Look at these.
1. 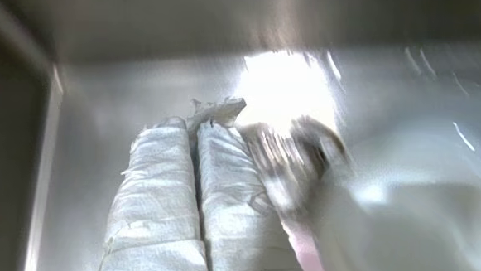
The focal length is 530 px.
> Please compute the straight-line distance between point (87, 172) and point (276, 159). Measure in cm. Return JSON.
{"value_cm": 17.5}
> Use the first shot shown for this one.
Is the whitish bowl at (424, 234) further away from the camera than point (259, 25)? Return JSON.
{"value": false}
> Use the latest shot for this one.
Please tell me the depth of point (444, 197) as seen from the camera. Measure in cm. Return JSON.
{"value_cm": 39.0}
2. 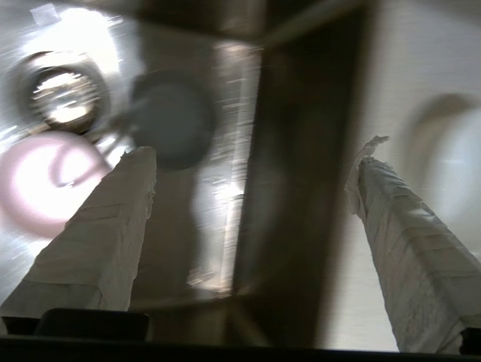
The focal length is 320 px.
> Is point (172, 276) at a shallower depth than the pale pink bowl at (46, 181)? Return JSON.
{"value": false}
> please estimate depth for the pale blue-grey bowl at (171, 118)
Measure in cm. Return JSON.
{"value_cm": 40.5}
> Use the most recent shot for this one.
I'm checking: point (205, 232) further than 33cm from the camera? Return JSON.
{"value": true}
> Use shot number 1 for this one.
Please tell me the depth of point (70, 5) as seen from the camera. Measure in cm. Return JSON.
{"value_cm": 41.9}
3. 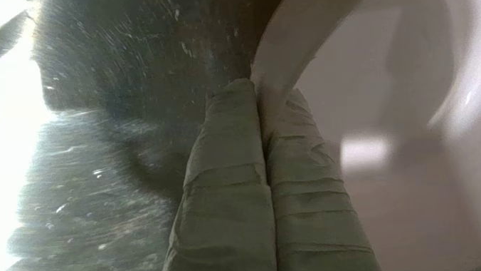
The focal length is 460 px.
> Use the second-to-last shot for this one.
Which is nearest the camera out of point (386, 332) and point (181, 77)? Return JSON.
{"value": "point (386, 332)"}
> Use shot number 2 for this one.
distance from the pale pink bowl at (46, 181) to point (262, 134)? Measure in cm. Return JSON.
{"value_cm": 26.8}
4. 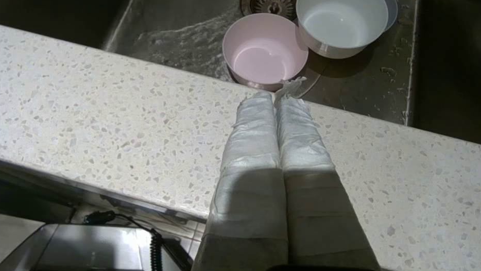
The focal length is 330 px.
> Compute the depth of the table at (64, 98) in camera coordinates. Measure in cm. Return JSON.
{"value_cm": 23.4}
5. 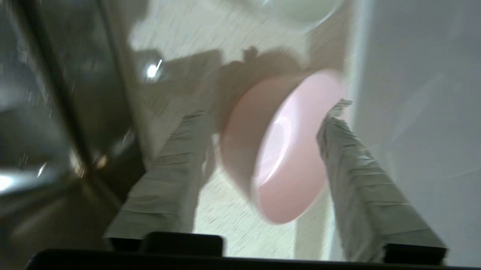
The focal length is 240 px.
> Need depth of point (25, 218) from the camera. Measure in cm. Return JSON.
{"value_cm": 27.9}
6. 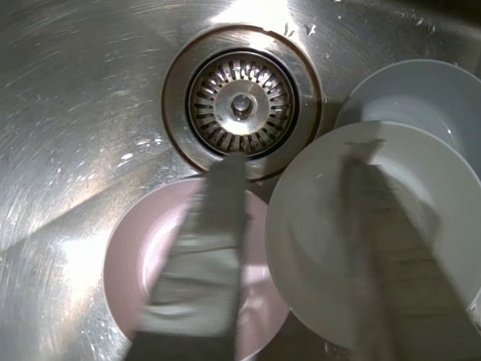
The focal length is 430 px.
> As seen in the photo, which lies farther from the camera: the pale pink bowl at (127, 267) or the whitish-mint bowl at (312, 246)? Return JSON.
{"value": "pale pink bowl"}
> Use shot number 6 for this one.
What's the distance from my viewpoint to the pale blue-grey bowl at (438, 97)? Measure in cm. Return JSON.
{"value_cm": 29.6}
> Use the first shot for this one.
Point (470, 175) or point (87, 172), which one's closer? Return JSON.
{"value": "point (470, 175)"}
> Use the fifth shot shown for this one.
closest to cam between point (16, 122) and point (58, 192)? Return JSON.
{"value": "point (16, 122)"}
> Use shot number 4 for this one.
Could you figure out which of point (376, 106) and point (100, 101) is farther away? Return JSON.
{"value": "point (376, 106)"}
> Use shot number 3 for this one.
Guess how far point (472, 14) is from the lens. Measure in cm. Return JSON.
{"value_cm": 18.3}
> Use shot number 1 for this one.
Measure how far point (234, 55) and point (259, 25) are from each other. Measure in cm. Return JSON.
{"value_cm": 4.8}
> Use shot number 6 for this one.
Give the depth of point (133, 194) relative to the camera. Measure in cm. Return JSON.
{"value_cm": 30.1}
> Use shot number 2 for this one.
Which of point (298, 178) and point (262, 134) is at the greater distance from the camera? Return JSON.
{"value": "point (262, 134)"}
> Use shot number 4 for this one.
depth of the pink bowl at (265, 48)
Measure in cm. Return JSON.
{"value_cm": 49.1}
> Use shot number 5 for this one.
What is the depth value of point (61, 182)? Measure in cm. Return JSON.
{"value_cm": 30.5}
